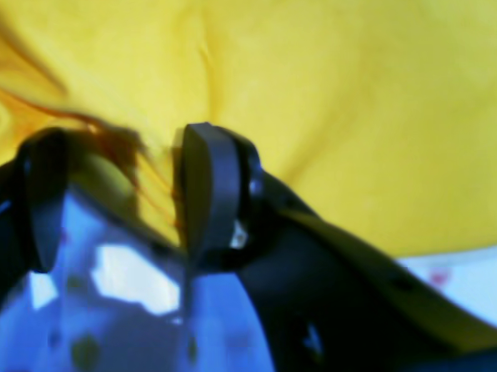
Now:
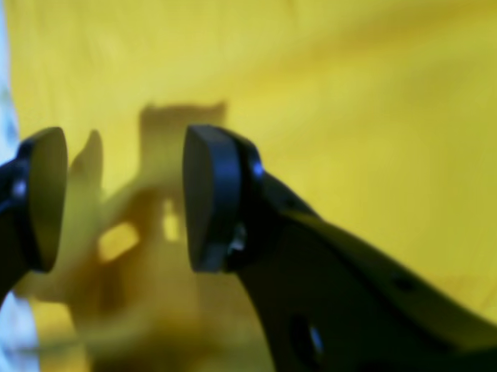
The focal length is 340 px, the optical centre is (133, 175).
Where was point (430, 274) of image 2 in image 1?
[254, 53]
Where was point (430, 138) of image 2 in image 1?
out of view
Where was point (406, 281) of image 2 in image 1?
on the gripper
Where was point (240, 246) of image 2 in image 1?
on the gripper
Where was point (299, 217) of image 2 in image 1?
on the gripper
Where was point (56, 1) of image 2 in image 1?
out of view
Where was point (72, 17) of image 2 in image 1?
out of view
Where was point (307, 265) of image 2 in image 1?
on the gripper
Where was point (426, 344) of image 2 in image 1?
on the gripper
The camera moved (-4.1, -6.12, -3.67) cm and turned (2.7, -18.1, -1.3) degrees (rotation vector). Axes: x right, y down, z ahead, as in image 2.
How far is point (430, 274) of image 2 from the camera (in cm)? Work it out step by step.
Match in image 1: (254, 53)
Lens distortion: small
Without the rotation = (254, 53) rotated by (-2.7, 18.1, 1.3) degrees = (395, 54)
Disparity in y = 54 - 274 = -220 px
Pixels from centre = 54 - 175 = -121 px
Depth = (focal length * move down - pixels from centre * move ahead) / disparity = (340 * (-6.12) - (-121) * (-3.67)) / (-220) = (-2080.8 - 444.07) / (-220) = -2524.87 / (-220) = 11.5 cm
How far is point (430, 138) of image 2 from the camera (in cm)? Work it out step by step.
Match in image 1: out of view, so can't triangulate
Depth: about 11.6 cm
